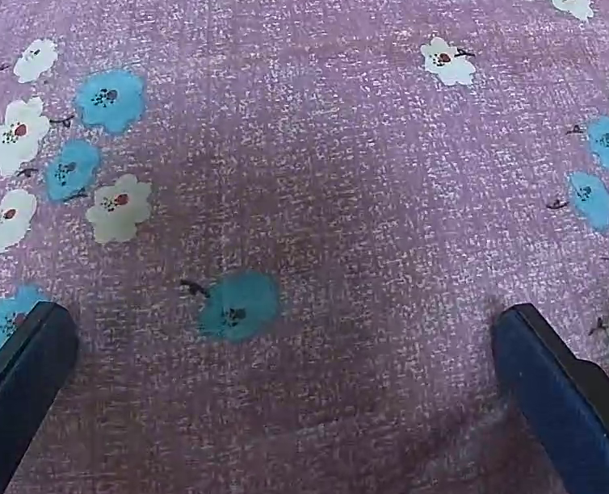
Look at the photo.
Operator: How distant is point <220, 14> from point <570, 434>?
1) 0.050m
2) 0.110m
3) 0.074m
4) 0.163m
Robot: 4
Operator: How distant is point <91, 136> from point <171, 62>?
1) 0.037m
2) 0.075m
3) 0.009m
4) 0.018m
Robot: 1
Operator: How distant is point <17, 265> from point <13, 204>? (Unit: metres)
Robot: 0.020m.
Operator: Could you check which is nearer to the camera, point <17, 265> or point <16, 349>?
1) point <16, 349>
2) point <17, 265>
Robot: 1
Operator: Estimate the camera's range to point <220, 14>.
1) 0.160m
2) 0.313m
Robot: 1
